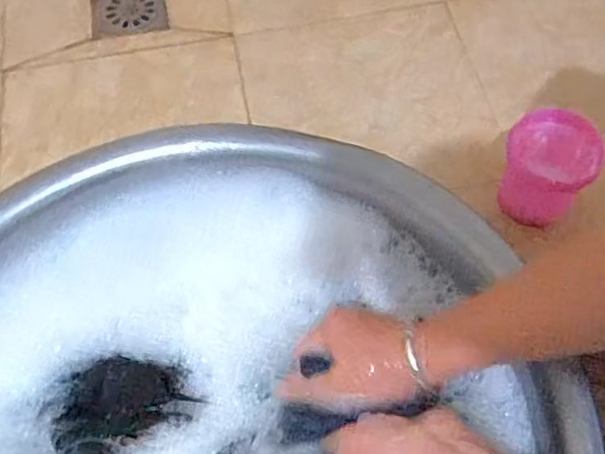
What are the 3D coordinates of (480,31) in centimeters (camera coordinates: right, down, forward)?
(24.5, -26.9, 82.4)

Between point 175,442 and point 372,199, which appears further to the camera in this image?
point 372,199

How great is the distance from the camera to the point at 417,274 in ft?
1.755

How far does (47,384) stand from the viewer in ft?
1.646

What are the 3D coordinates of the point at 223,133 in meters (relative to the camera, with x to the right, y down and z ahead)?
(-0.071, -0.085, 0.567)

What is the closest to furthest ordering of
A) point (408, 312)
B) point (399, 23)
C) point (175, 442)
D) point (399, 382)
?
point (399, 382), point (175, 442), point (408, 312), point (399, 23)

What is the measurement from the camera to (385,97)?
0.771 metres

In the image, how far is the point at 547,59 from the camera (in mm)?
793

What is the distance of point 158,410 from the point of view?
48.8 centimetres

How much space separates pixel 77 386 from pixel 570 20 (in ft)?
2.491

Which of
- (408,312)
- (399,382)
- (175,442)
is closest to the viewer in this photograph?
(399,382)

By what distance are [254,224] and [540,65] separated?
1.561 feet

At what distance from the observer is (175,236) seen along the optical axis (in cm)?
55.5

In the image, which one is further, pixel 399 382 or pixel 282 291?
pixel 282 291

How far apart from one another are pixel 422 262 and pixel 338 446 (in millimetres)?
205

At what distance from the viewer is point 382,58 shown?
0.803 meters

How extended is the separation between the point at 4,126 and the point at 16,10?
0.651ft

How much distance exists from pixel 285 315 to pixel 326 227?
3.45 inches

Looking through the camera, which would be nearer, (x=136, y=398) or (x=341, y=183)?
(x=136, y=398)

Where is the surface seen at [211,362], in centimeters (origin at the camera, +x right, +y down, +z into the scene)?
(-7.3, 11.1, 50.6)

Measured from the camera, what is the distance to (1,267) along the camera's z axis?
1.743ft

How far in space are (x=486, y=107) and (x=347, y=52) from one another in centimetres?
19.8

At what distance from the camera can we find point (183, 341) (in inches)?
20.17
